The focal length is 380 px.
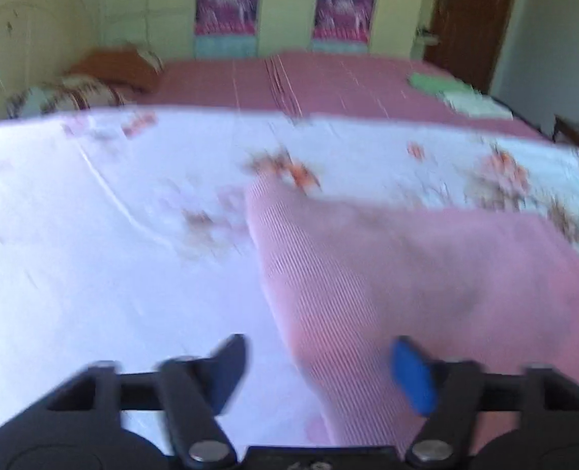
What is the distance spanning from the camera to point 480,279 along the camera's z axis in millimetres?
223

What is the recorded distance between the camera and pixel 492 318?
0.20m

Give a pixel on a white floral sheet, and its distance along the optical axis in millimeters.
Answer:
[53, 239], 247 millimeters

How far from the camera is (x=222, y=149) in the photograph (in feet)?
1.22

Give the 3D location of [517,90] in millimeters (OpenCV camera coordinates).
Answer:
(2006, -1337, 2803)

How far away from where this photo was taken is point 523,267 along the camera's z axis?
237mm

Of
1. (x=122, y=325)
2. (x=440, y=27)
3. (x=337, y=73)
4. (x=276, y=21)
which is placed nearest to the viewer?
(x=122, y=325)

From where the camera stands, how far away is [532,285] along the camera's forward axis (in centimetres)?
22.4

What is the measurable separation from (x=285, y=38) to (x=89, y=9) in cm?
120.7

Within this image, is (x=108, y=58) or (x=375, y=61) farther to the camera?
(x=375, y=61)

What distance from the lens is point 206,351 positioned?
0.652ft

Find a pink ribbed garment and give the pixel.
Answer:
(434,274)

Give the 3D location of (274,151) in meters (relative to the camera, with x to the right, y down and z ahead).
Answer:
(-0.015, -0.083, 0.377)

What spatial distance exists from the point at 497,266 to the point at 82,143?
398mm

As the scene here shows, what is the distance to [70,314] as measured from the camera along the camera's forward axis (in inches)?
7.94

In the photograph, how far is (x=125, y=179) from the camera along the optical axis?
31.4 centimetres

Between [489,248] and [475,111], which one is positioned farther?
[475,111]

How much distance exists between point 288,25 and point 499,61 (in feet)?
6.82

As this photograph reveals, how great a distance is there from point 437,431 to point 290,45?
2487mm

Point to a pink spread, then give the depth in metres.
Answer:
[333, 81], 1.431 metres
